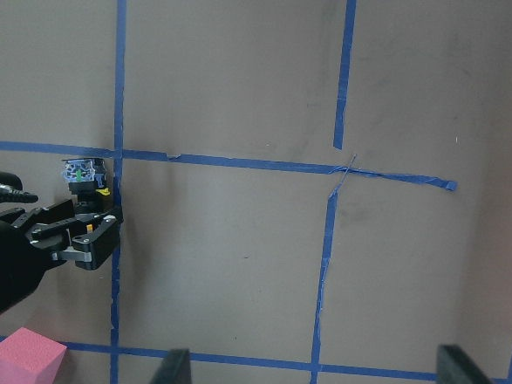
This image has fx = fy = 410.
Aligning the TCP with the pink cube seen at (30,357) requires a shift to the left.
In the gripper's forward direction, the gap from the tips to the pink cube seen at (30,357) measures 274 mm.
